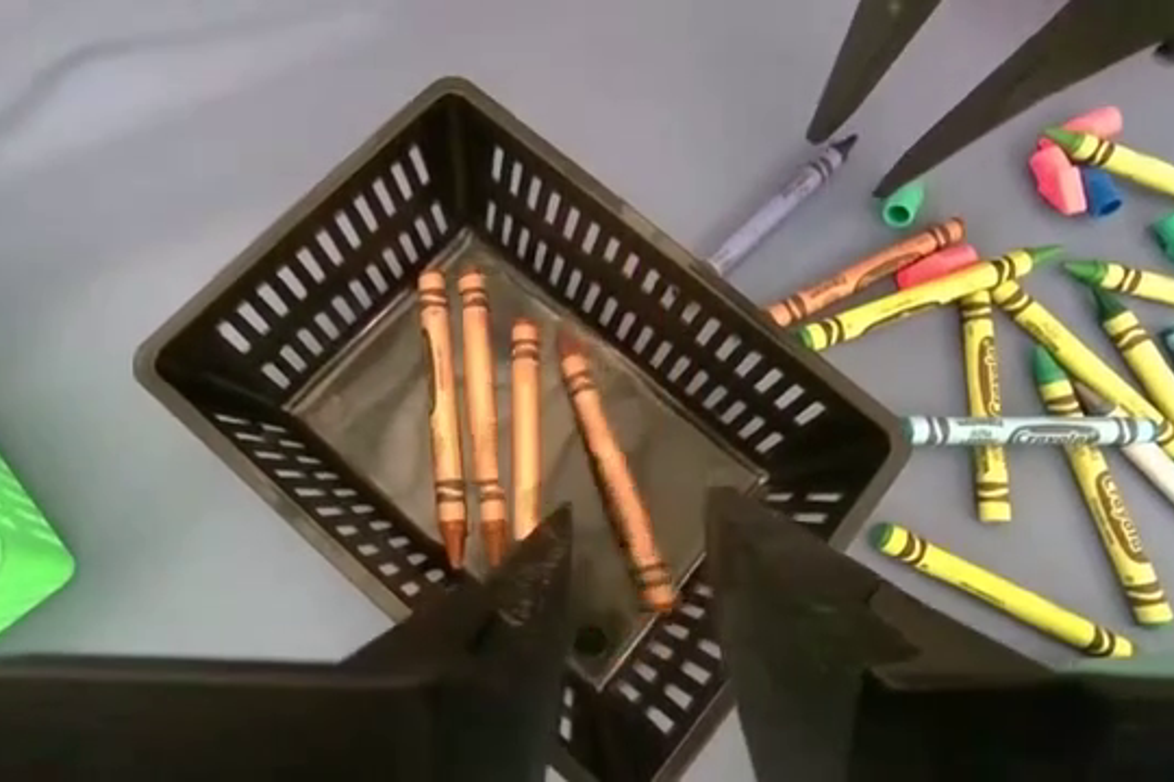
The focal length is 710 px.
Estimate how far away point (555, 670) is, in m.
0.083
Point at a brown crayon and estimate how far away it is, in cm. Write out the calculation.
Location: (601, 442)
Endpoints: (559, 334), (667, 612)
Apparent size = sqrt((667 - 559)^2 + (612 - 334)^2) = 298 px
Real size ≈ 9.0 cm
Distance = focal length * real size / apparent size = 710 * 9.0 / 298 = 21.4 cm
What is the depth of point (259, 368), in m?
0.196
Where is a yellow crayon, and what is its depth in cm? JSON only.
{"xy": [1079, 359], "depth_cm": 23.1}
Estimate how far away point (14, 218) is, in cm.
22.9
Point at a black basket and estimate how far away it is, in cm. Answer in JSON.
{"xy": [233, 359], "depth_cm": 18.5}
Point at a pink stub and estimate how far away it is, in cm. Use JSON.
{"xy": [957, 257], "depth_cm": 23.4}
